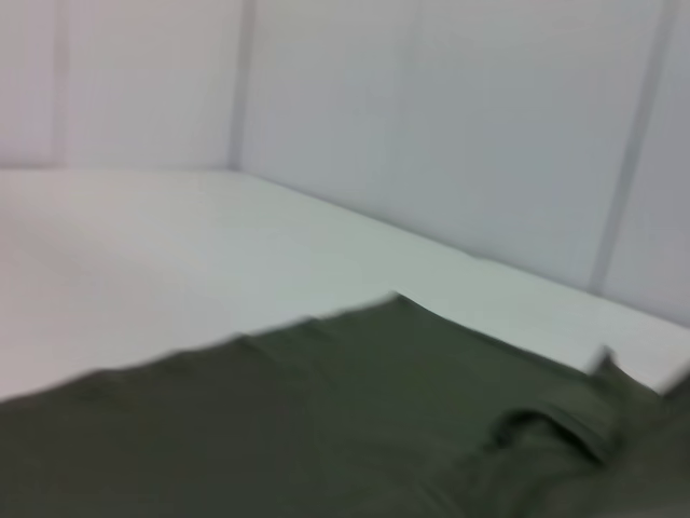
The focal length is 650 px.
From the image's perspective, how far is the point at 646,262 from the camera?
0.92 metres

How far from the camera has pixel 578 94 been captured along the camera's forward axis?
94.7cm

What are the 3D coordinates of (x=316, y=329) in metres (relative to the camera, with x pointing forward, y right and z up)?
(0.633, -0.020, -0.064)

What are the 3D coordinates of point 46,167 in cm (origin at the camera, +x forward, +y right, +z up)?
(109.1, -47.8, 15.7)

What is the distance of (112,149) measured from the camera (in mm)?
1175

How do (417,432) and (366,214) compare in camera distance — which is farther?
(366,214)

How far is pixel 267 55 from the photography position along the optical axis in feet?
4.31

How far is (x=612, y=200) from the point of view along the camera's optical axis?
3.066 feet

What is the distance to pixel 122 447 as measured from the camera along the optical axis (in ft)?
1.30

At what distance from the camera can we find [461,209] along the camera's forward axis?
108.8 centimetres

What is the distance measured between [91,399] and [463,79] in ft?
2.67

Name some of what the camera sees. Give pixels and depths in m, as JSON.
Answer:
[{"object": "cloth", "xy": [325, 422], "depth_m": 0.468}]

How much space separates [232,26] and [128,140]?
0.31 metres

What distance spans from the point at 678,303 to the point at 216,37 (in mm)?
930

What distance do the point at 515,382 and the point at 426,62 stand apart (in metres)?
0.68

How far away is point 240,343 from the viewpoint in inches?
22.52

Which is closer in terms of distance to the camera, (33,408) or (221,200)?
(33,408)

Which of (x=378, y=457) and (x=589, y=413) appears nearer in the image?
(x=378, y=457)
